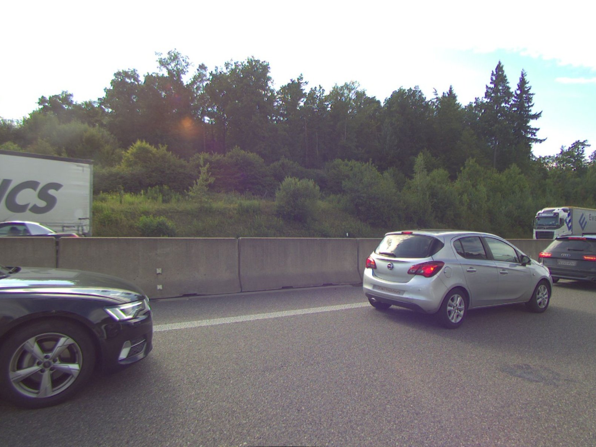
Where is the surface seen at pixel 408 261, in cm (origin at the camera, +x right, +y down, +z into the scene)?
(172, 57, 580)

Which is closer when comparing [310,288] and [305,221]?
[310,288]

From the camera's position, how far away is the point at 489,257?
6.22 metres

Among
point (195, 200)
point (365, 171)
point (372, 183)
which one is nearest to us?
point (195, 200)

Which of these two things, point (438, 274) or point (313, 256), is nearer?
point (438, 274)

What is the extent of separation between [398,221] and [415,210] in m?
3.81

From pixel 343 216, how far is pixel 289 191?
7.62 meters

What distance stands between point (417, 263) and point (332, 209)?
34.1m

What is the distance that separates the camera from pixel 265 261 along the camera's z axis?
8.71 m

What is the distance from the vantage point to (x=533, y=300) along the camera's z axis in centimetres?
705

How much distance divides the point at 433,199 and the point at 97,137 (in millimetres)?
45628

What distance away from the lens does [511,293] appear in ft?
21.5

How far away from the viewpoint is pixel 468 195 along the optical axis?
2001 inches

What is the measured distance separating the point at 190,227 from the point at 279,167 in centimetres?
1877

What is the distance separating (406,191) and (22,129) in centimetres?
4908

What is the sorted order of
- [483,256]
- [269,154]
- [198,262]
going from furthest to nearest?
[269,154], [198,262], [483,256]

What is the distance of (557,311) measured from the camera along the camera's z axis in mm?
6808

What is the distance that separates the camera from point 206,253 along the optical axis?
791 cm

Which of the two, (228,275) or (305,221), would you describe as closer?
(228,275)

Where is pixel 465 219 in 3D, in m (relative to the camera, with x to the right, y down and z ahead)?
(21.85, -0.51, 48.64)

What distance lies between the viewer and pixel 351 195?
1625 inches

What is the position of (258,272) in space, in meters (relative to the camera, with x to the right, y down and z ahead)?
(-0.92, 1.10, 8.50)

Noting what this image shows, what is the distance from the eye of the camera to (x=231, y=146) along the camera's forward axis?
41942 millimetres
